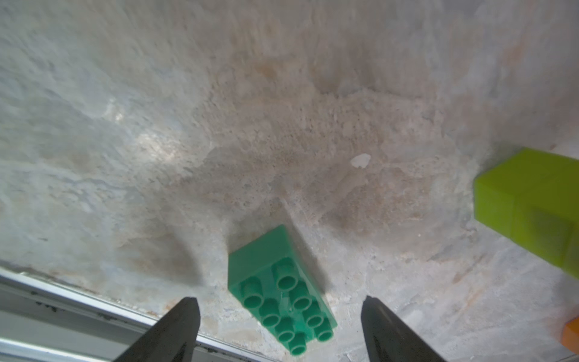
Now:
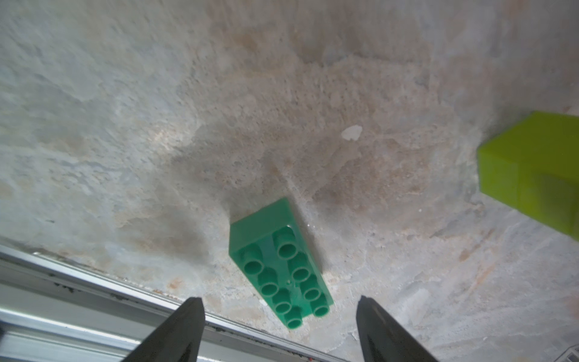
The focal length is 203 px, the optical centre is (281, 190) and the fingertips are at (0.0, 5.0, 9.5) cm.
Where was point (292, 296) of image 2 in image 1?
[295, 323]
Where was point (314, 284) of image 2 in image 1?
[316, 311]
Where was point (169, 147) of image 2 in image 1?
[179, 167]
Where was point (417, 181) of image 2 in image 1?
[418, 208]
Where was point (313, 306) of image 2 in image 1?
[317, 331]
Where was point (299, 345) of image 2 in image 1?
out of view
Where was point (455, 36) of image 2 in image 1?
[459, 77]
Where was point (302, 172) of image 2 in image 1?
[311, 196]
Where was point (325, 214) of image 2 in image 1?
[329, 237]
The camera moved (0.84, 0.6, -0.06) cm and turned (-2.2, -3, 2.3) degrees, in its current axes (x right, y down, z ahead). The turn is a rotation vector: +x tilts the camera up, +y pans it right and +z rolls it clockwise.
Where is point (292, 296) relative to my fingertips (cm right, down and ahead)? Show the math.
In image 1: (295, 323)
Lens distortion: small
Without the rotation = (295, 323) rotated by (2.2, 3, -2.3) degrees = (310, 312)
Parallax in x = 310 - 292 = 18 px
Pixels from centre = 310 - 281 = 29 px
Depth = (focal length * move right - pixels from centre * move ahead) / parallax = (203 * 0.84 - 29 * (-0.06)) / 18 = (170.52 - (-1.74)) / 18 = 172.26 / 18 = 9.6 cm
Right of the camera ~ 0.5 cm
Down from the camera ~ 4.7 cm
From the fingertips = (right, down, depth) - fingertips = (0.5, 4.7, 9.6) - (0.0, 5.0, 9.5) = (0.5, -0.3, 0.1) cm
Is that point where the fingertips would close? yes
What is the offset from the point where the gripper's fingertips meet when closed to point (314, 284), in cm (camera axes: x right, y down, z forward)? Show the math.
In image 1: (316, 311)
Lens distortion: small
Without the rotation = (316, 311) rotated by (2.2, 3, -2.3) degrees = (331, 300)
Parallax in x = 331 - 314 = 17 px
Pixels from centre = 331 - 281 = 50 px
Depth = (focal length * move right - pixels from centre * move ahead) / parallax = (203 * 0.84 - 50 * (-0.06)) / 17 = (170.52 - (-3)) / 17 = 173.52 / 17 = 10.2 cm
Right of the camera ~ 1.7 cm
Down from the camera ~ 4.4 cm
From the fingertips = (right, down, depth) - fingertips = (1.7, 4.4, 10.2) - (0.0, 5.0, 9.5) = (1.7, -0.6, 0.7) cm
Is that point where the fingertips would close? maybe
